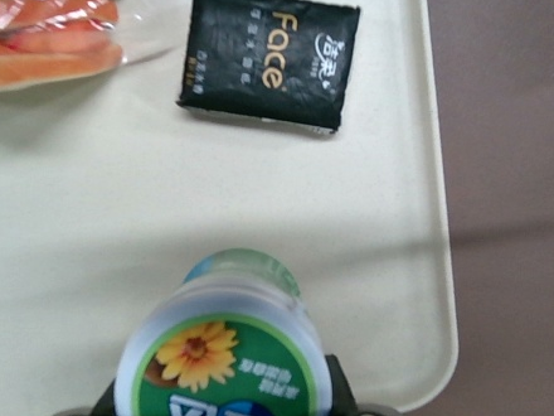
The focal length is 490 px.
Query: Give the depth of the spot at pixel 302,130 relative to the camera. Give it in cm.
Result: 23.9 centimetres
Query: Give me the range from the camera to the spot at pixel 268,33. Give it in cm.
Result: 20.5 centimetres
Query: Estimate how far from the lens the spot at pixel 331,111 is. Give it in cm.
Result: 21.1 centimetres
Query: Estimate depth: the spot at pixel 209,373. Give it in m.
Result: 0.118 metres
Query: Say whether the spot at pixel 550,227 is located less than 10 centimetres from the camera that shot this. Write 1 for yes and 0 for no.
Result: 0
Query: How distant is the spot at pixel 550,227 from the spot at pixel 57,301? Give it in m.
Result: 0.257 metres
